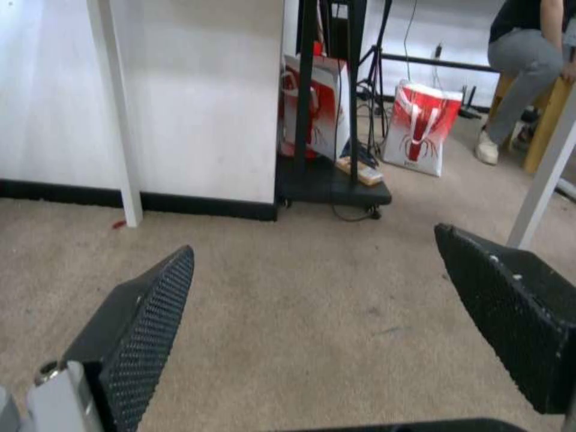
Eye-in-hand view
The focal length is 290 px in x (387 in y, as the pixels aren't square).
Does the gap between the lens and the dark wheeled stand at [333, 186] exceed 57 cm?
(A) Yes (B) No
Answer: (A) Yes
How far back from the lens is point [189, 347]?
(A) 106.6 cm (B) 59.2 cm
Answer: (B) 59.2 cm
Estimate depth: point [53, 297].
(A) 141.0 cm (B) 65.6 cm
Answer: (B) 65.6 cm
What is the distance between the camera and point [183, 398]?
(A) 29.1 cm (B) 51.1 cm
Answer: (B) 51.1 cm
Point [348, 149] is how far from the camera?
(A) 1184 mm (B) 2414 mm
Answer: (A) 1184 mm
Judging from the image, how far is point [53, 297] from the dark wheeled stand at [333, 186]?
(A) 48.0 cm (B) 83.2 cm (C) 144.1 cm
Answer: (B) 83.2 cm
